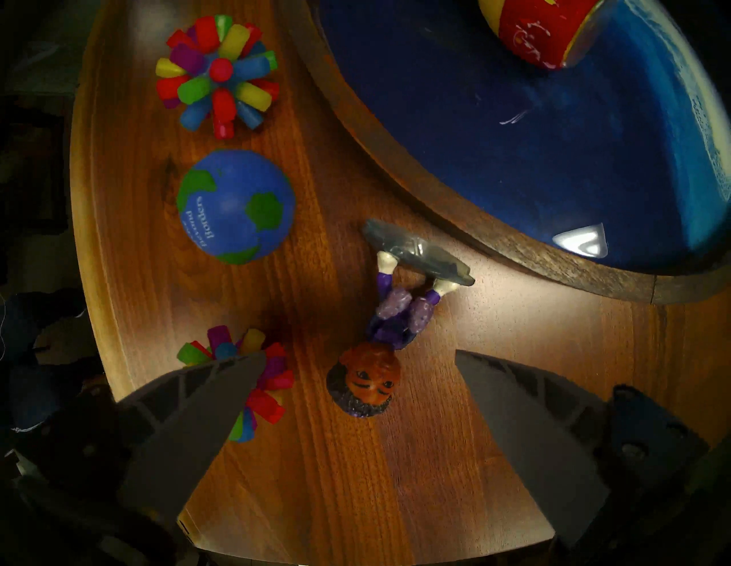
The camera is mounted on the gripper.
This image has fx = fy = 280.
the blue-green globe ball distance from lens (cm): 13
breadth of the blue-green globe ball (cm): 6
